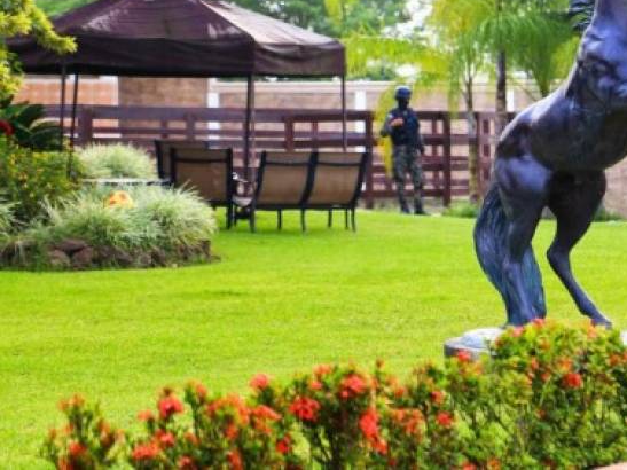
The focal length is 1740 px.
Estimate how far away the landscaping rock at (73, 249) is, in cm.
1564.1
